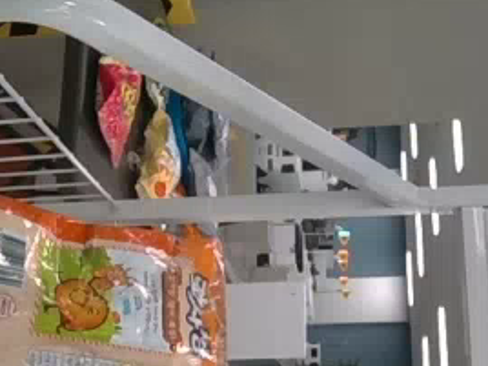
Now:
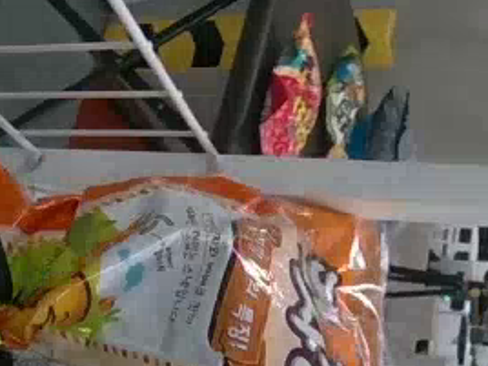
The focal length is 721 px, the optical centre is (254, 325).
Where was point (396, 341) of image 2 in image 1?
[238, 259]
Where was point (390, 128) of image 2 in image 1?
hidden
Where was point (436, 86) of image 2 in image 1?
[236, 37]
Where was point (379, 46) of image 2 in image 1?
[181, 8]
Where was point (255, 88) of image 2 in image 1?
[88, 79]
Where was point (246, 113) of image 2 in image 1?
[84, 102]
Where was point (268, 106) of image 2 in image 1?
[100, 93]
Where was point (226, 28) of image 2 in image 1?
out of view
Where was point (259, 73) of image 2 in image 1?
[88, 66]
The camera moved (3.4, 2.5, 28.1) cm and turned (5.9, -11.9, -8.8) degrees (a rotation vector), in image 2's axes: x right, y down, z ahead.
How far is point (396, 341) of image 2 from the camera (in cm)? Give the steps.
Match in image 1: (238, 259)
Lens distortion: small
Without the rotation = (238, 259) rotated by (-5.9, 11.9, 8.8) degrees = (393, 343)
Parallax in x = 393 - 396 = -3 px, too small to triangulate
Depth ≈ 642.9 cm
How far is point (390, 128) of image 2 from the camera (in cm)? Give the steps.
Match in image 1: hidden, so can't triangulate
Depth ≈ 144.9 cm
